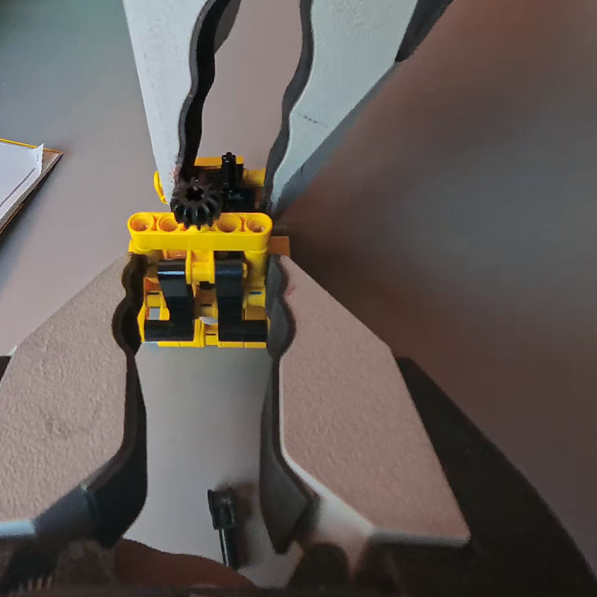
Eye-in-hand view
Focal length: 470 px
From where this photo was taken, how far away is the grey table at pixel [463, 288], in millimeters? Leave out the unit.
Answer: 195
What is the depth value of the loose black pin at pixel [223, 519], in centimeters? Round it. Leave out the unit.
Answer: 14
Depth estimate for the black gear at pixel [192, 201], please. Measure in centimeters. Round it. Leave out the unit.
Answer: 13
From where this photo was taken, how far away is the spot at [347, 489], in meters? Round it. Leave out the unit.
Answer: 0.07
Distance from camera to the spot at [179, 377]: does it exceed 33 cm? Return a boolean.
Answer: False
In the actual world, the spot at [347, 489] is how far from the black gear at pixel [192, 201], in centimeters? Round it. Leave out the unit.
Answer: 9
